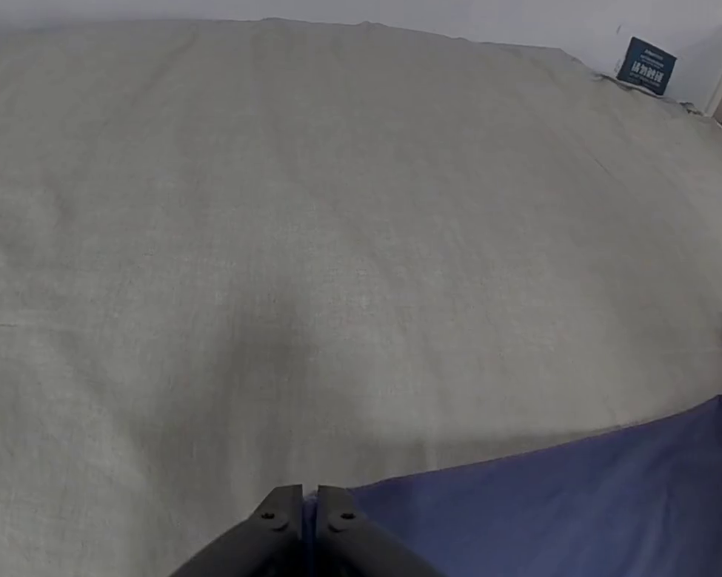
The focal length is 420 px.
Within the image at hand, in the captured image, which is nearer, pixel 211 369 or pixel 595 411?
pixel 211 369

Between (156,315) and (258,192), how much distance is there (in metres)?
0.125

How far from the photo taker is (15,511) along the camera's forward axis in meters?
0.134

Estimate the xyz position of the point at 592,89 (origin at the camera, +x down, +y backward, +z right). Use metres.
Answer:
(-0.379, -0.677, 0.449)

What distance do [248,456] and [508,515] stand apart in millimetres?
126

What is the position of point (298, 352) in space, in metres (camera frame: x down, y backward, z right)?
(0.034, -0.222, -0.034)

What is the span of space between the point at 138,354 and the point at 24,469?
0.088 m

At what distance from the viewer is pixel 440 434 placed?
0.678 feet

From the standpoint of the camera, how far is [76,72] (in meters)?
0.432

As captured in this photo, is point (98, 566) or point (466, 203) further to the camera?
point (466, 203)

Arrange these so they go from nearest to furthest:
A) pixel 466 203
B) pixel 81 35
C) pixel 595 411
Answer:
1. pixel 595 411
2. pixel 466 203
3. pixel 81 35

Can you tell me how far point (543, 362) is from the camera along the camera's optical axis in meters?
0.247

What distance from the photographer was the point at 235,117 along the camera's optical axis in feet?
1.215

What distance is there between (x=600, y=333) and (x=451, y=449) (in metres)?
0.152

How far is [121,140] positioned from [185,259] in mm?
176

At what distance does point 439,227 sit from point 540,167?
18.1cm

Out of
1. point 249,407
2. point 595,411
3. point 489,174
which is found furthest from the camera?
point 489,174

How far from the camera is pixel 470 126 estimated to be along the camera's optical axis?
43.6 cm

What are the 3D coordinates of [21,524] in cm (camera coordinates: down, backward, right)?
(11.2, -13.2, -15.7)

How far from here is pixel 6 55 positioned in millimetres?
496

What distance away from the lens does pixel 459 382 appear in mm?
228

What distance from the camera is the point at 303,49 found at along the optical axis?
540 millimetres
